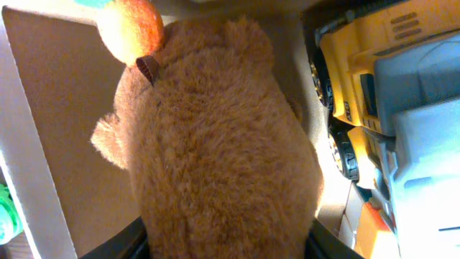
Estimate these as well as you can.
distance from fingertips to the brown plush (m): 0.042
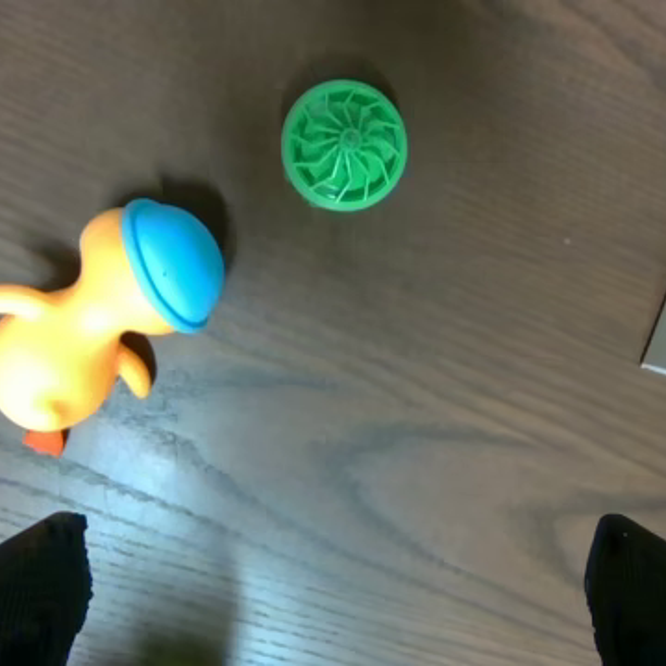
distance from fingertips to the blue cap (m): 0.146
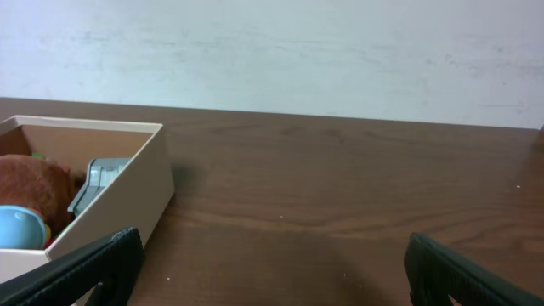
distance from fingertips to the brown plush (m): 0.285
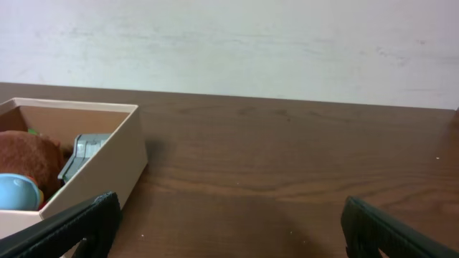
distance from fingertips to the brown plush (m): 0.288
